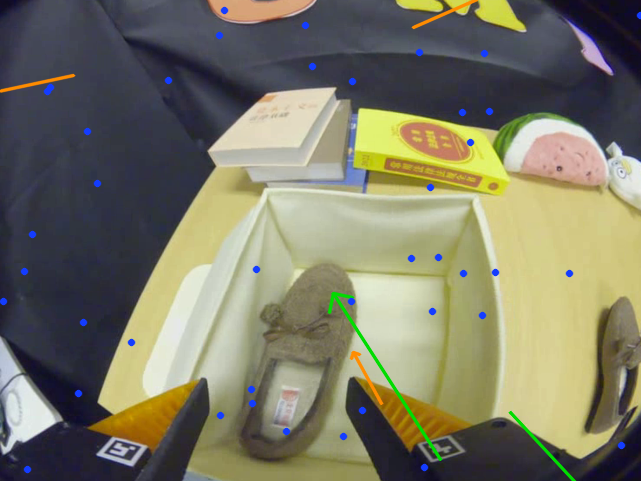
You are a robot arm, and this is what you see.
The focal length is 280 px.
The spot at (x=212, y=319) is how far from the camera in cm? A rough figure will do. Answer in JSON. {"estimate_cm": 18}
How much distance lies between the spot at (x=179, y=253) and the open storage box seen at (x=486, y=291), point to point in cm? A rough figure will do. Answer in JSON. {"estimate_cm": 45}
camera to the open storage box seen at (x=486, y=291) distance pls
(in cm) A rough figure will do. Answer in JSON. {"estimate_cm": 17}
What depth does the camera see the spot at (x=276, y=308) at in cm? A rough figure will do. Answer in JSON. {"estimate_cm": 27}
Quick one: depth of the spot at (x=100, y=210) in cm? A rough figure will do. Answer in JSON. {"estimate_cm": 59}
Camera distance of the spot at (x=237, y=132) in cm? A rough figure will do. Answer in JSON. {"estimate_cm": 46}
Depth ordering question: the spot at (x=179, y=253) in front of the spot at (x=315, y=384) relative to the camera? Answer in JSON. {"estimate": false}
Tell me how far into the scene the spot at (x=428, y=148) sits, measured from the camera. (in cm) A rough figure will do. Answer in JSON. {"estimate_cm": 42}
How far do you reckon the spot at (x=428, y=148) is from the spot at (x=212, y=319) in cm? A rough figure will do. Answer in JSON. {"estimate_cm": 43}
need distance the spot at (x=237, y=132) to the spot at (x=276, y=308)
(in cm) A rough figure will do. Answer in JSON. {"estimate_cm": 37}
